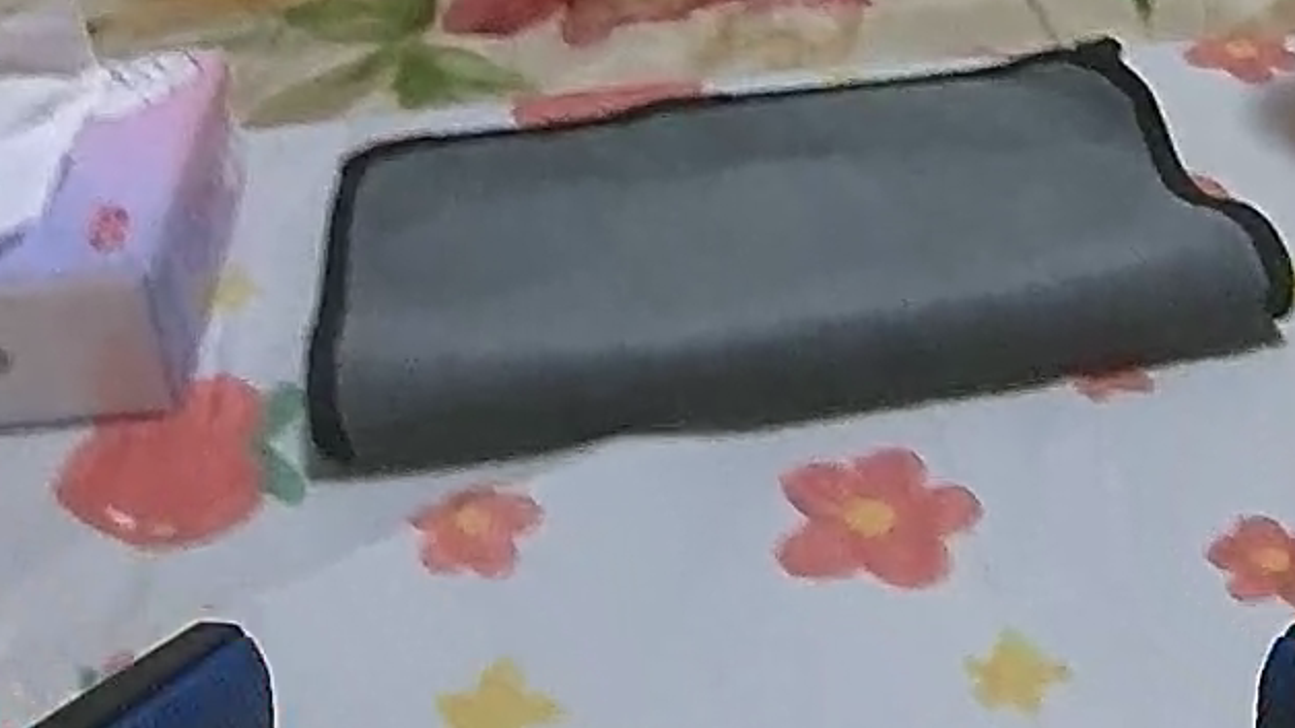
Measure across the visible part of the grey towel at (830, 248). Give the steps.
Physical span ≈ 30.3 cm
Opposite edges: (317, 320), (1209, 196)
Span in the image = √((1209 − 317)² + (320 − 196)²) = 901 px
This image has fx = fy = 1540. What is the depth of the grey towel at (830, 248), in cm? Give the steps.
Depth = focal length × physical span / span in the image = 1540 × 30.3 / 901 = 51.8 cm
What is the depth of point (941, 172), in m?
0.543
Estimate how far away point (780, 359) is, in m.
0.445
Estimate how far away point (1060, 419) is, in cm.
44.6
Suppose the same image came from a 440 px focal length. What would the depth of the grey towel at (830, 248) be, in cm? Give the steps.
Depth = focal length × physical span / span in the image = 440 × 30.3 / 901 = 14.8 cm
